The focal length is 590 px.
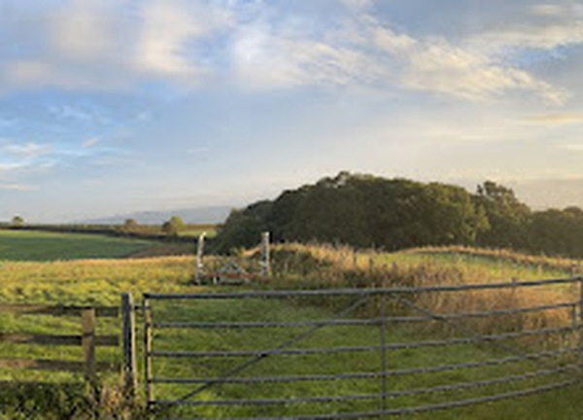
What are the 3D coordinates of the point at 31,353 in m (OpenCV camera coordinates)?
(-5.76, 3.17, 13.03)

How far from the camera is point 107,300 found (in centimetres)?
2131

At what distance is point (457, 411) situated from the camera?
30.2 ft

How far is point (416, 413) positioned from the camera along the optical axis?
918 centimetres

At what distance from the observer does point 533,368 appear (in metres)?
12.2

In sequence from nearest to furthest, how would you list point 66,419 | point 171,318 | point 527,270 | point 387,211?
point 66,419 < point 171,318 < point 527,270 < point 387,211

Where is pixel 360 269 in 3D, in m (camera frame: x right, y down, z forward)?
(2.76, 2.41, 23.69)

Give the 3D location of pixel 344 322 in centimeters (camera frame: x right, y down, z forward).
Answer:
(76, 162, 848)

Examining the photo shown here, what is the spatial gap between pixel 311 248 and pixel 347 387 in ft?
66.6

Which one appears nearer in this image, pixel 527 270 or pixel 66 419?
pixel 66 419

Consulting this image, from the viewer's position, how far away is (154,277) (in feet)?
94.8

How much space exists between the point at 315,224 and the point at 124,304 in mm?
52861

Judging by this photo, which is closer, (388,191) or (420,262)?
(420,262)

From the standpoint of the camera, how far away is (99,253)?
2571 inches

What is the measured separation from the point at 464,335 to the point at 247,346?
5730mm

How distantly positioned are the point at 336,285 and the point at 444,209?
40616mm

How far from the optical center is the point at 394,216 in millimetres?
60688

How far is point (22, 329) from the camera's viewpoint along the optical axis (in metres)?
15.6

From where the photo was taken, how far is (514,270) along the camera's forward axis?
26797 millimetres

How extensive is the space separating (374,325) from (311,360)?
499cm

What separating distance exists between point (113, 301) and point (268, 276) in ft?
27.4

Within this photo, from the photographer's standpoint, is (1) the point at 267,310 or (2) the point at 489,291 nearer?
(2) the point at 489,291

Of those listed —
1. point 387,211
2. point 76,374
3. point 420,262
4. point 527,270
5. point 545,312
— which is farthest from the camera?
point 387,211
